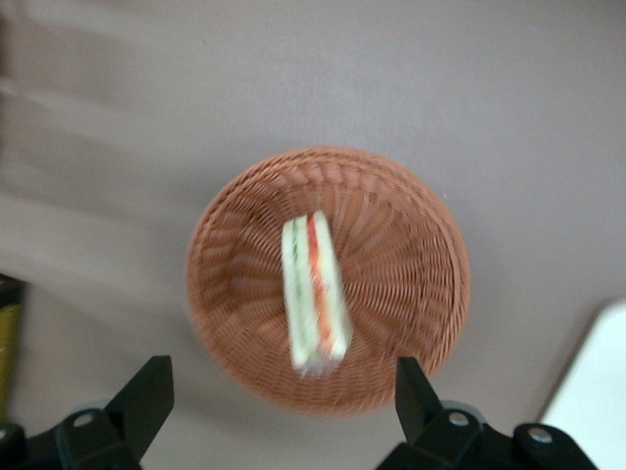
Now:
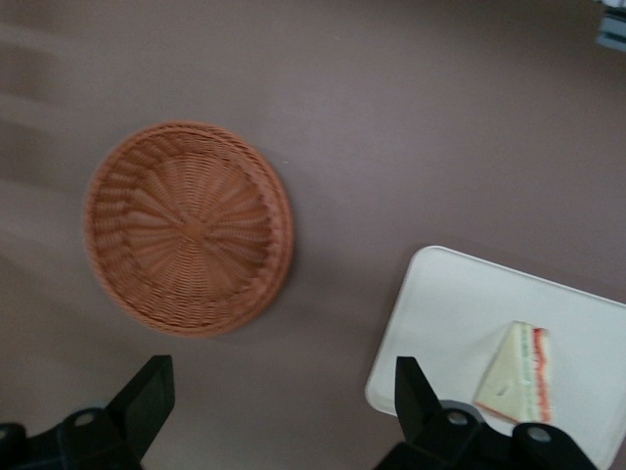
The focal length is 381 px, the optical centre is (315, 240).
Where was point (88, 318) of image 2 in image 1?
[178, 377]
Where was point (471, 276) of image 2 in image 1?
out of view
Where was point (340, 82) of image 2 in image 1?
[530, 91]
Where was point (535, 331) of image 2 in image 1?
out of view
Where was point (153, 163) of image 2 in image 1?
[271, 194]
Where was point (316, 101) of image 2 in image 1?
[494, 116]
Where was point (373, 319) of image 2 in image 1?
[533, 384]
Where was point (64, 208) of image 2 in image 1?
[146, 245]
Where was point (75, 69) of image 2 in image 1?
[163, 62]
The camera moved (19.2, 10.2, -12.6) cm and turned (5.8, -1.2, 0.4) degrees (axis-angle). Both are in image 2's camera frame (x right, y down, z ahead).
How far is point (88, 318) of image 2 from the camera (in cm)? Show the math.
Match in image 1: (178, 377)
Lens distortion: small
Without the rotation = (178, 377) rotated by (-5.8, 1.2, -0.4) degrees = (182, 422)
Shift in y = 422 − 318 = 104 px
Pixels from centre = 422 − 240 = 182 px
Depth = (focal length × move down − pixels from centre × move ahead) ÷ shift = (381 × 10.2 − 182 × (-12.6)) ÷ 104 = (3886.2 − (-2293.2)) ÷ 104 = 6179.4 ÷ 104 = 59.4 cm
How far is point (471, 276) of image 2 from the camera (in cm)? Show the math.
Match in image 1: out of view, so can't triangulate
Depth ≈ 54.2 cm
